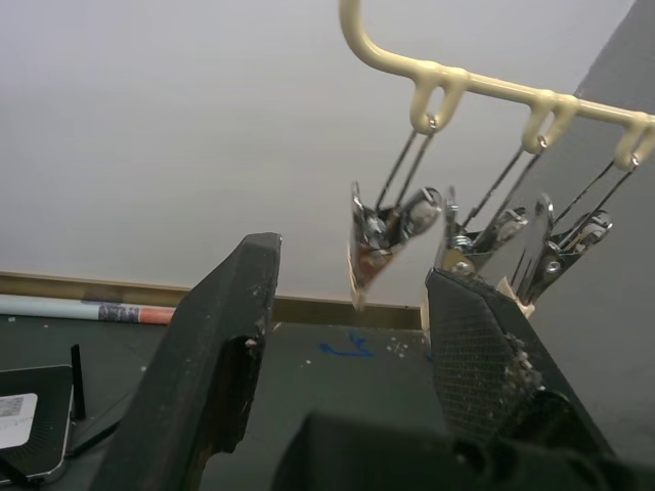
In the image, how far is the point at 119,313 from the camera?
775 millimetres

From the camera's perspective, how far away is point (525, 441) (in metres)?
0.066

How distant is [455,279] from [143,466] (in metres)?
0.074

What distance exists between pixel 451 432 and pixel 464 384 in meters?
0.011

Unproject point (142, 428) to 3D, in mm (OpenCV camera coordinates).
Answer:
(-33, 33, 72)

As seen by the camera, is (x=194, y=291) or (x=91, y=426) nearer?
(x=194, y=291)

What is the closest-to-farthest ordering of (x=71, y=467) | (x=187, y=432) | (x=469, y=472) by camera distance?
(x=469, y=472)
(x=187, y=432)
(x=71, y=467)

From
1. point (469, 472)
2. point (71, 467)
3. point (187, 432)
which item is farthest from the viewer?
point (71, 467)

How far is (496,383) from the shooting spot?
7.0 cm

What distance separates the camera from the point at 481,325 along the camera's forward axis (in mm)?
78

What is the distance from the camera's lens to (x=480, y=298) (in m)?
0.081

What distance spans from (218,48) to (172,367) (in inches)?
24.29

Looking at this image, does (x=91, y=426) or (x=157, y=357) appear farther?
(x=91, y=426)

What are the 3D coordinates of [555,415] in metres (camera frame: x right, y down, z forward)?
(0.037, 0.027, 0.064)

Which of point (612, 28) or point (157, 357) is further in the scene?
point (612, 28)

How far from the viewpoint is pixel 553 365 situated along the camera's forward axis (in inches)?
2.65

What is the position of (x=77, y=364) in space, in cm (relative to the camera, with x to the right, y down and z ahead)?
(-41.5, 19.7, 66.9)

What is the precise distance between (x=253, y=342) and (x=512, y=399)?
45mm

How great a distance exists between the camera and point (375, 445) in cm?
5.1

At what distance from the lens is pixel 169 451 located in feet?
0.222

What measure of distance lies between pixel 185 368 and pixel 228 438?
0.016m

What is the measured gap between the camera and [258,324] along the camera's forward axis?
71 millimetres

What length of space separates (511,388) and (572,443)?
12mm
